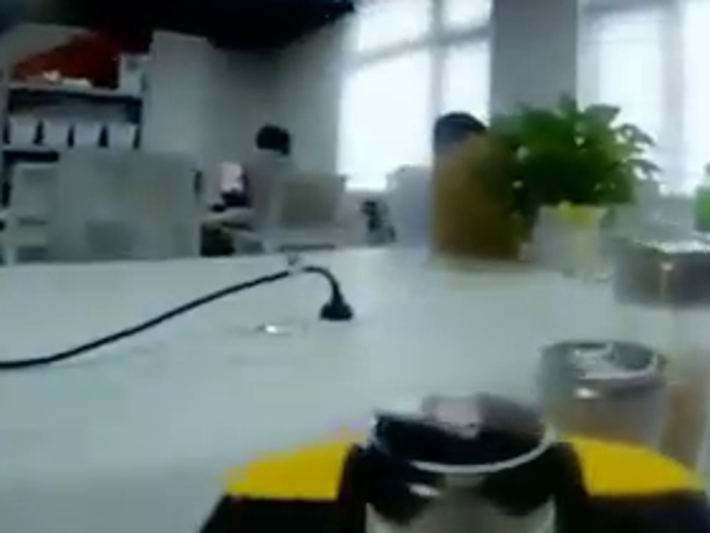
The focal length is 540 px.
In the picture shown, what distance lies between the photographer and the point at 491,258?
1.17 metres

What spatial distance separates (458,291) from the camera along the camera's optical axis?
76.7 centimetres

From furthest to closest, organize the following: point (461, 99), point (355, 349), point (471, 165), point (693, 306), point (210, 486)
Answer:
point (461, 99), point (471, 165), point (355, 349), point (210, 486), point (693, 306)

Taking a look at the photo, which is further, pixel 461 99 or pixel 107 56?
pixel 107 56

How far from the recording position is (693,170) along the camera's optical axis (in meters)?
2.17

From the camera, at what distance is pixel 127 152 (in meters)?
1.41

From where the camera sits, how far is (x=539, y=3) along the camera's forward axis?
2.81 metres

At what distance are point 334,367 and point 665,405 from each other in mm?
307

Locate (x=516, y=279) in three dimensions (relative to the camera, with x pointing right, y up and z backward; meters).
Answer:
(0.280, -0.024, -0.888)

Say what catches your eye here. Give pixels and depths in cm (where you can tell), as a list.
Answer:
- black cable (72, 347)
- white tabletop (21, 450)
- potted plant (567, 160): 96.5 cm

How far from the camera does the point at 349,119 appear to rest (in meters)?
4.42

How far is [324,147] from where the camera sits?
4735 mm

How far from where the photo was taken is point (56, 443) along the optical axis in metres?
0.26

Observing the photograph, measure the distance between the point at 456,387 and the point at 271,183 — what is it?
2536 millimetres

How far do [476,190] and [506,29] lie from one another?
241.7 centimetres

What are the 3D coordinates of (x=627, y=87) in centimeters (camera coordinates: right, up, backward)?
(143.5, 95.4, -241.9)

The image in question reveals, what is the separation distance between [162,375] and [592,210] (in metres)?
0.86

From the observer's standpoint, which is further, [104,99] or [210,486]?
[104,99]
